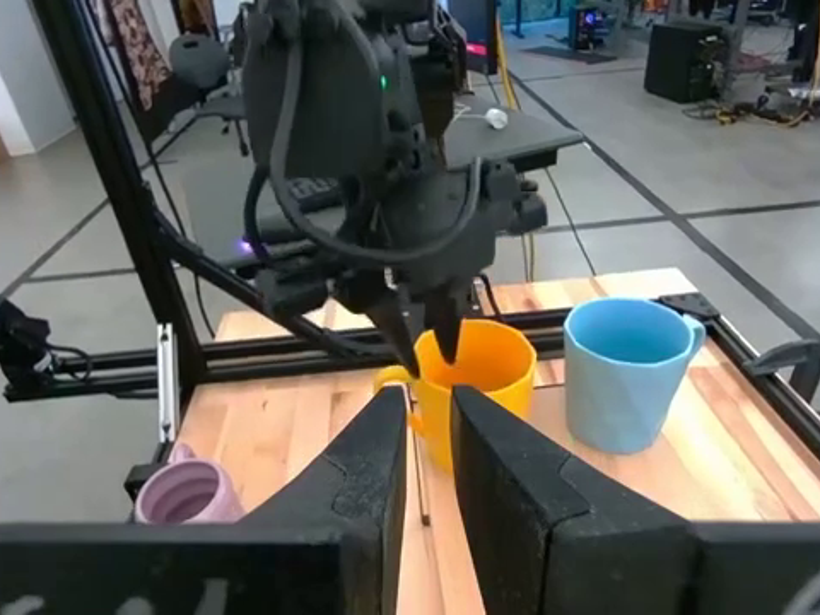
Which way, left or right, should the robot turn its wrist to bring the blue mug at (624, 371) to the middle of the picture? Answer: right
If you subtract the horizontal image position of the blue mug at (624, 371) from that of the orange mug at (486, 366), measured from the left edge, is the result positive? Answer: no
